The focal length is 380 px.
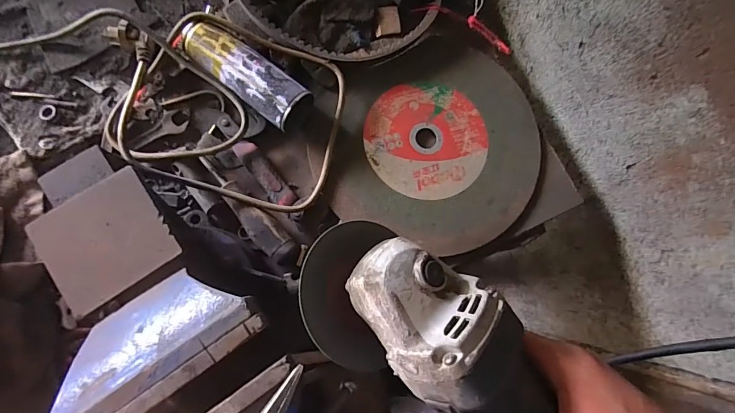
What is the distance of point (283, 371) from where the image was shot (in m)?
0.238

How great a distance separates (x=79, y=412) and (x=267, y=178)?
25.4 cm

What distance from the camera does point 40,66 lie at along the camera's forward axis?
1.439ft

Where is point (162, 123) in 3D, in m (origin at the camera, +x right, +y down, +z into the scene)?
(-0.234, -0.095, 0.438)

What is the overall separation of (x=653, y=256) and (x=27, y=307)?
25.63 inches

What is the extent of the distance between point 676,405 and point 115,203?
70.3 centimetres

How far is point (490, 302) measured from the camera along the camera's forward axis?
0.219 metres

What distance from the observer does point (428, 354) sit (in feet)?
0.666

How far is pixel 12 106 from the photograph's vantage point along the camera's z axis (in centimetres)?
43.3

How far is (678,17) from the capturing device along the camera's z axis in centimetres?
30.5

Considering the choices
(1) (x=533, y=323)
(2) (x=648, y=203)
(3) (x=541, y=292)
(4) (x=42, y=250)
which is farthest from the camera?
(1) (x=533, y=323)

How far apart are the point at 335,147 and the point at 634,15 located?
0.999 feet

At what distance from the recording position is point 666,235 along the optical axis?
16.10 inches

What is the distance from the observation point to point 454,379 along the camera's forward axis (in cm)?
19.8

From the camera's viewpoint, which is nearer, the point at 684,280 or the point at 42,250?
the point at 42,250

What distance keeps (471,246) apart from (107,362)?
0.339 metres

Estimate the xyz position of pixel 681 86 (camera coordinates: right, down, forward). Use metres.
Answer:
(0.267, -0.102, 0.327)

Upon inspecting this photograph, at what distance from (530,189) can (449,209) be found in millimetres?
99

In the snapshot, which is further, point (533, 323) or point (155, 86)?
point (533, 323)

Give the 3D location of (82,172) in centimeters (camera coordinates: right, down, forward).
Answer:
(-23.6, -2.9, 31.8)

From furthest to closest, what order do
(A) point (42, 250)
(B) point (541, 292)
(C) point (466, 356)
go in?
1. (B) point (541, 292)
2. (A) point (42, 250)
3. (C) point (466, 356)

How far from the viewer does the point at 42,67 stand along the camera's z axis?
0.438m

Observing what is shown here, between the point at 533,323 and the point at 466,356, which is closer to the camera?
the point at 466,356
